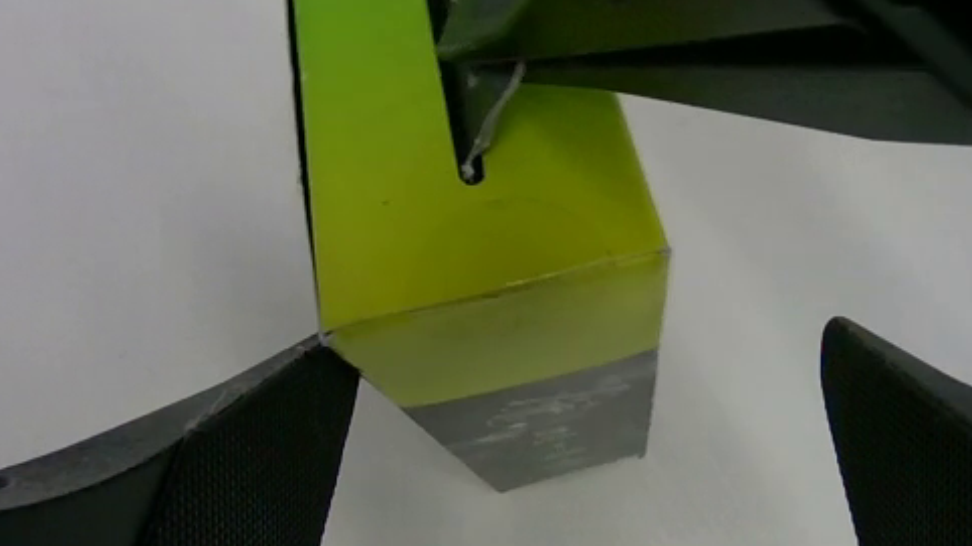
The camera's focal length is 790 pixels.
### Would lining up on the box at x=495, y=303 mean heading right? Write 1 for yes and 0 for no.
0

